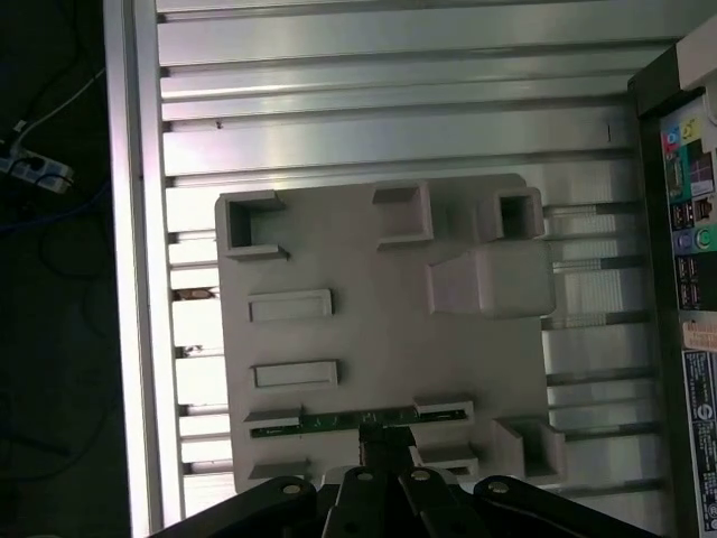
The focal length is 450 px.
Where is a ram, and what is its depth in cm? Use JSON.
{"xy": [326, 421], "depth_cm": 28.8}
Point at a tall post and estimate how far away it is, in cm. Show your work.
Position in the image: (490, 281)
Endpoints: (488, 243), (491, 316)
Apparent size = sqrt((491 - 488)**2 + (316 - 243)**2) = 73 px
Actual size ~ 2.8 cm
Distance from the camera = focal length * actual size / apparent size = 450 * 2.8 / 73 = 17.3 cm
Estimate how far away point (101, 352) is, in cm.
111.1
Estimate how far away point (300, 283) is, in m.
0.30
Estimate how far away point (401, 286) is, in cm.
30.3
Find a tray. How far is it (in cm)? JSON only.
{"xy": [337, 248], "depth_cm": 30.3}
